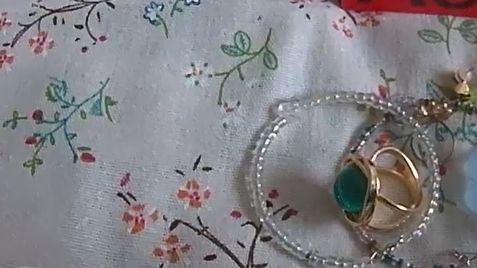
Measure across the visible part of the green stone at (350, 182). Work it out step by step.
True size ≈ 1.5 cm
Edges: (346, 212), (354, 164)
Size in the image = sqrt((354 - 346)^2 + (212 - 164)^2) = 49 px
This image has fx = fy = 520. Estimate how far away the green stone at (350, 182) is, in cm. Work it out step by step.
Depth = focal length * true size / size in the image = 520 * 1.5 / 49 = 15.9 cm
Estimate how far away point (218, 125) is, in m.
0.179
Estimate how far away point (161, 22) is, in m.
0.197
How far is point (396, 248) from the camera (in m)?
0.157
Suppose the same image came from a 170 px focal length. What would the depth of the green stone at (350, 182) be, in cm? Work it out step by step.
Depth = focal length * true size / size in the image = 170 * 1.5 / 49 = 5.2 cm
